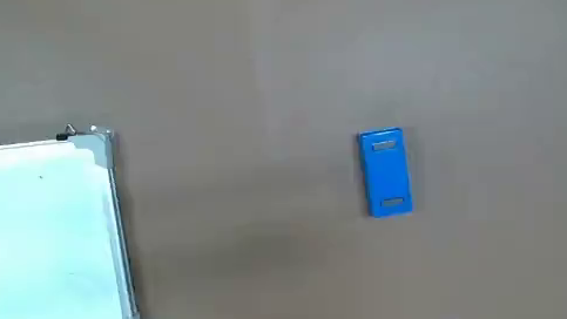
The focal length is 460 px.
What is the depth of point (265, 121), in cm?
59.2
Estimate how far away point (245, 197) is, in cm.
60.3
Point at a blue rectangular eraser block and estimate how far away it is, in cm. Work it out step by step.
Pixel: (380, 147)
Edge pixels: (379, 131), (391, 214)
Size in the image = √((391 − 379)² + (214 − 131)²) = 84 px
Actual size ≈ 10.8 cm
Depth = focal length × actual size / size in the image = 460 × 10.8 / 84 = 59.1 cm
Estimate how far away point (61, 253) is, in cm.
60.6
